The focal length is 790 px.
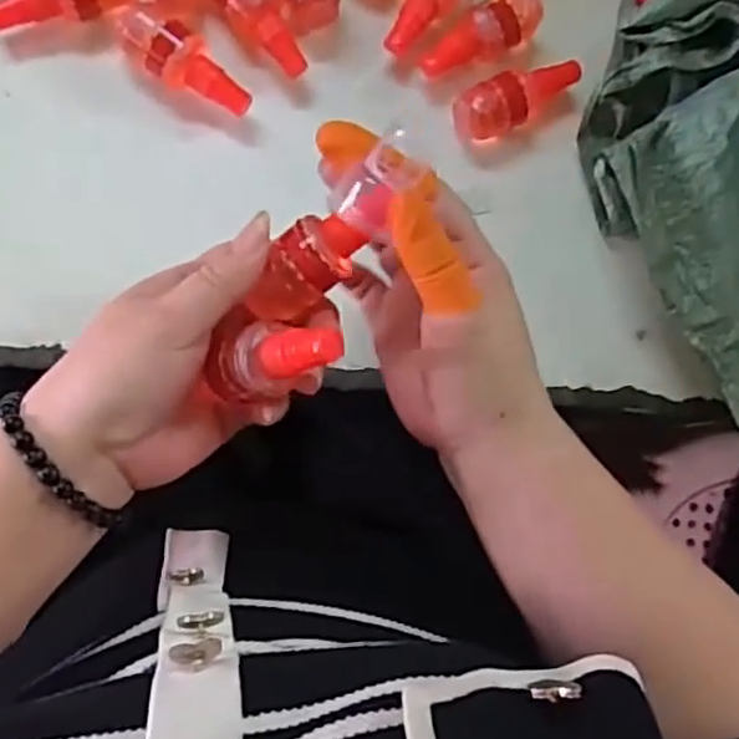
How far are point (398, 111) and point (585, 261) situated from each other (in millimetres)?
140

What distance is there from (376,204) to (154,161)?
178mm

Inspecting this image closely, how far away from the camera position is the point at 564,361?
464 mm

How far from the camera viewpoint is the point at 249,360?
30.8 cm

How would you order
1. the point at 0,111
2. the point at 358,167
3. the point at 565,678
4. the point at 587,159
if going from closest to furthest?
the point at 565,678 < the point at 358,167 < the point at 0,111 < the point at 587,159

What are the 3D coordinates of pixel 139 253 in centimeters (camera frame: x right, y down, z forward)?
(-12.6, -6.4, 43.5)

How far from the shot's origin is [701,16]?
0.45 metres

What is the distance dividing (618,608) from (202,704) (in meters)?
0.19

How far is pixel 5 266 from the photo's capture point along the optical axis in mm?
416

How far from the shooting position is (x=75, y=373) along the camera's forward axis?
0.31 metres

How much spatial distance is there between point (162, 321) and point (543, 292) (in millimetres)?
245

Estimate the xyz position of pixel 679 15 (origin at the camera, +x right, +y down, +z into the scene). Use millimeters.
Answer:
(176, -200, 448)

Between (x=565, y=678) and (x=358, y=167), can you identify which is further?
(x=358, y=167)

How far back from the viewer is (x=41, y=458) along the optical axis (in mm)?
297

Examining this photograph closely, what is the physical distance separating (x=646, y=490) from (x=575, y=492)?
0.44 m

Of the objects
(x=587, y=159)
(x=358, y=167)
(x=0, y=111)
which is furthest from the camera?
(x=587, y=159)

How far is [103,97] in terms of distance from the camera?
0.43 m

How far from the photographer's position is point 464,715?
0.779 ft

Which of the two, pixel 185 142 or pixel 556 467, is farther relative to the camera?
pixel 185 142

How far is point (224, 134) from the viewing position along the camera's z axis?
43.6cm

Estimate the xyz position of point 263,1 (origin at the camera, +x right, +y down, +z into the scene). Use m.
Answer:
(-0.057, -0.196, 0.421)

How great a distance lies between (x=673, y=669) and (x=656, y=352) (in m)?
0.20

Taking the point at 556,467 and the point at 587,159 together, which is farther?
the point at 587,159
